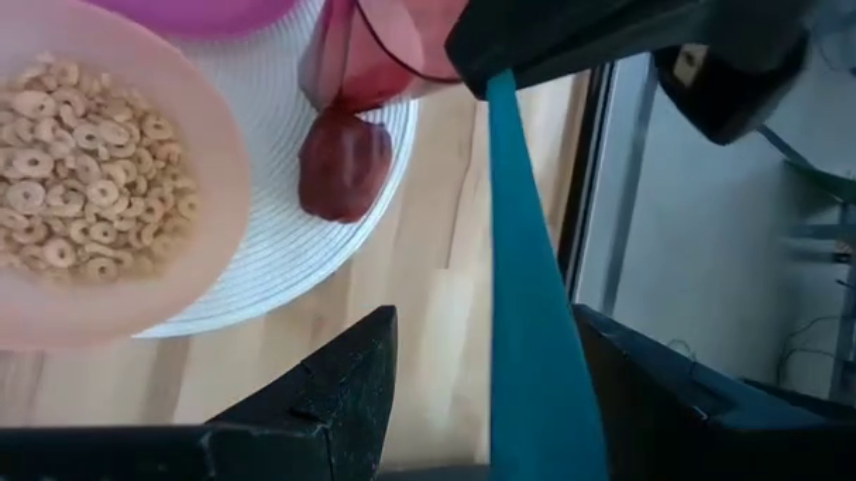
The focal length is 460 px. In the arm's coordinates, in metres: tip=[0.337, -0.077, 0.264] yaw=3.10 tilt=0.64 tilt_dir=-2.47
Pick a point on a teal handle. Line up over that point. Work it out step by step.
Teal handle: at (546, 453)
Spot straight below the gripper: (290, 290)
Error right in the picture ≈ -0.010 m, ignoring height (the point only appears right of the landing spot because of the viewpoint)
Error up in the picture ≈ -0.016 m
Picture right, in the arm's axes = (cos(yaw), sin(yaw)) = (cos(3.10), sin(3.10)) = (-0.999, 0.042)
Picture up, in the arm's axes = (-sin(yaw), cos(yaw)) = (-0.042, -0.999)
Move = error right × picture right + error up × picture up = -0.010 × (-0.999, 0.042) + (-0.016) × (-0.042, -0.999) = (0.011, 0.016) m
Target = tip + move = (0.337, -0.077) + (0.011, 0.016) = (0.348, -0.061) m
Length of the move = √(0.011² + 0.016²) = 0.019 m
Lined up before moving (within 0.02 m)? 0.019 < 0.02, so yes
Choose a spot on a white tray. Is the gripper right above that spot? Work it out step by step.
White tray: at (296, 247)
Spot straight below the gripper: (290, 290)
Error right in the picture ≈ 0.004 m
Error up in the picture ≈ 0.031 m
Picture right, in the arm's axes = (cos(yaw), sin(yaw)) = (cos(3.10), sin(3.10)) = (-0.999, 0.042)
Picture up, in the arm's axes = (-sin(yaw), cos(yaw)) = (-0.042, -0.999)
Move = error right × picture right + error up × picture up = 0.004 × (-0.999, 0.042) + 0.031 × (-0.042, -0.999) = (-0.005, -0.031) m
Target = tip + move = (0.337, -0.077) + (-0.005, -0.031) = (0.332, -0.108) m
Length of the move = √((-0.005)² + (-0.031)²) = 0.031 m
Lined up (within 0.02 m)? 0.031 ≥ 0.02, so no
